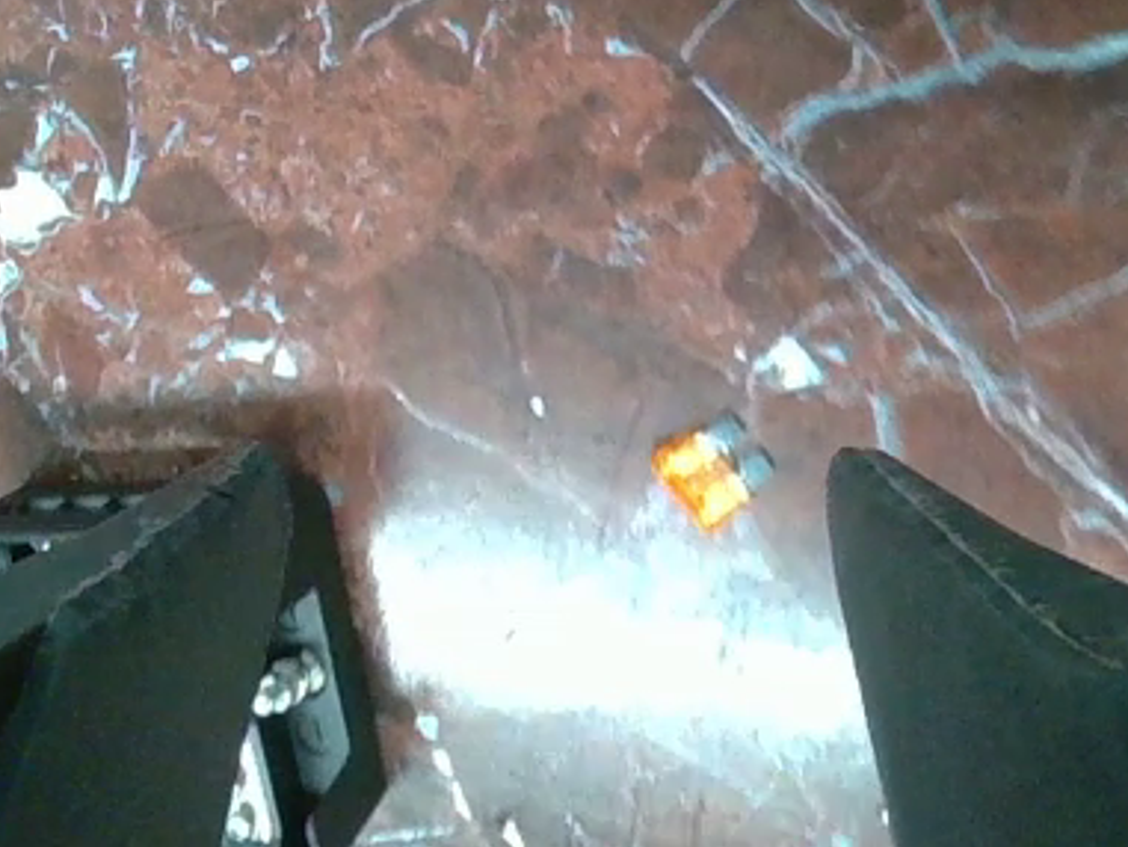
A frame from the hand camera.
the small orange fuse at [712, 463], width
[cm]
1.9 cm
What's the range from the camera to the small orange fuse at [712, 463]? [cm]
22.7 cm
